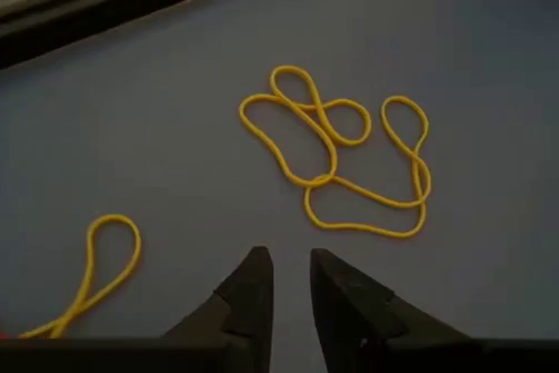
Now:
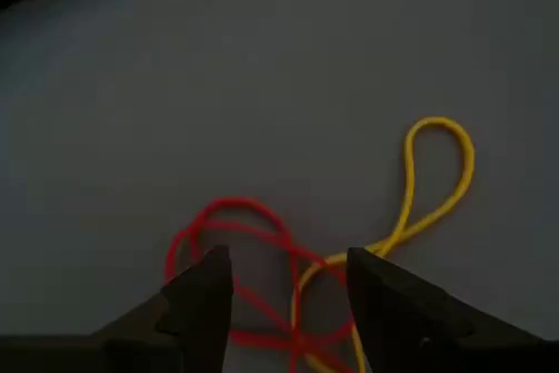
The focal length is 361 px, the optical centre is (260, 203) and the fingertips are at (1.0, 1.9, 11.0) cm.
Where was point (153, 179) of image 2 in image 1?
out of view
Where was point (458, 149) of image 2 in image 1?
[132, 236]
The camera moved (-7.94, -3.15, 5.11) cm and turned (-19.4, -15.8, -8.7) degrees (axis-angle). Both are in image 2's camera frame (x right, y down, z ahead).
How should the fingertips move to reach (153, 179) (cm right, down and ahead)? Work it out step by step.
Same point in image 1: out of view, so can't triangulate
Estimated depth ≈ 12.5 cm
Right of the camera = (x - centre x) · depth / focal length = (153 - 260) · 12.5 / 361 = -3.7 cm
Down from the camera = (y - centre y) · depth / focal length = (179 - 203) · 12.5 / 361 = -0.8 cm
From the fingertips = (right, down, depth) - fingertips = (-3.7, -0.8, 12.5) - (1.0, 1.9, 11.0) = (-4.7, -2.7, 1.5) cm
Between the fingers? no
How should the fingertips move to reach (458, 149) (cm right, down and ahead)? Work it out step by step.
Same point in image 1: (132, 236)
Lens distortion: small
Corrected for the turn = (132, 236) rotated by (19.4, 15.8, 8.7) degrees = (241, 101)
Shift in x = 241 - 458 = -217 px
Pixels from centre = 241 - 260 = -19 px
Depth = (focal length · move right - pixels from centre · move ahead) / shift = (361 · (-7.94) - (-19) · 5.11) / (-217) = (-2866.34 - (-97.09)) / (-217) = -2769.25 / (-217) = 12.8 cm
Right of the camera = (x - centre x) · depth / focal length = (458 - 260) · 12.8 / 361 = 7.0 cm
Down from the camera = (y - centre y) · depth / focal length = (149 - 203) · 12.8 / 361 = -1.9 cm
From the fingertips = (right, down, depth) - fingertips = (7.0, -1.9, 12.8) - (1.0, 1.9, 11.0) = (6.0, -3.8, 1.8) cm
Between the fingers? no
